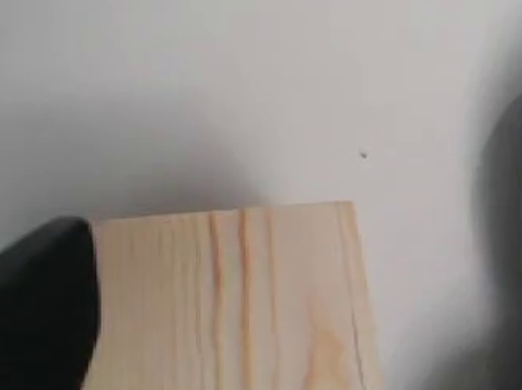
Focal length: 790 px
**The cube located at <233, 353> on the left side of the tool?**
yes

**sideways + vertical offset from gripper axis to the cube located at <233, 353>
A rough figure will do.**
left: 3 cm and down: 6 cm

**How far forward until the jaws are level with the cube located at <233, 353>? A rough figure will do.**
7 cm

